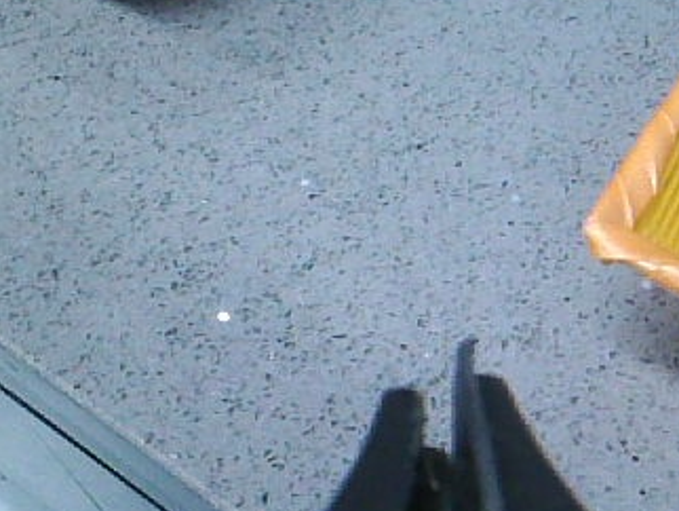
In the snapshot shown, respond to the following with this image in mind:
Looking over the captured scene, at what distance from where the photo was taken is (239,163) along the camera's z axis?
406mm

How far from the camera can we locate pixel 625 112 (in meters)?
0.394

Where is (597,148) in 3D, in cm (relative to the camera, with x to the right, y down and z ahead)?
(9.8, -4.0, 38.6)

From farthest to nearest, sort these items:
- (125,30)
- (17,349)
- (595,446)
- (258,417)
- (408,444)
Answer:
(125,30) → (17,349) → (258,417) → (595,446) → (408,444)

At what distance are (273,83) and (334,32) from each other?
0.037m

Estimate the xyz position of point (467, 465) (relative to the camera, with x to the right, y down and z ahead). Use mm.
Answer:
(12, 19, 96)

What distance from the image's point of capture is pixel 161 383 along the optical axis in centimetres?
35.6

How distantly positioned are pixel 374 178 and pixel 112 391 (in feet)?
0.393

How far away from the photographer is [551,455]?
12.69 inches

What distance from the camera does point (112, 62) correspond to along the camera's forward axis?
0.447m

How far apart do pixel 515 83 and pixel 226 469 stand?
0.188m

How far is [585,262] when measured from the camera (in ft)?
1.176

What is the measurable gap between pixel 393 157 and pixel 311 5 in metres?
0.096

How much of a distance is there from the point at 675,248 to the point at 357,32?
189mm

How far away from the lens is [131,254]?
38.8 centimetres

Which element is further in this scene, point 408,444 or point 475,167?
point 475,167

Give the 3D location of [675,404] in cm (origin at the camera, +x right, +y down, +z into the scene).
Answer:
(10.6, 4.7, 32.5)

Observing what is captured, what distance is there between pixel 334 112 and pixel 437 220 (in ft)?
0.227

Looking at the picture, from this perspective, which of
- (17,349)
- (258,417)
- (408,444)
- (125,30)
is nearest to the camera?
(408,444)

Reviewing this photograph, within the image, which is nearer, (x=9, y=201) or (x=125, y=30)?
(x=9, y=201)

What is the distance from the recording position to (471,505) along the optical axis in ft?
0.302

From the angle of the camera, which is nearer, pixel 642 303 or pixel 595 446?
pixel 595 446

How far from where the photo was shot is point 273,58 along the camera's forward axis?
436mm
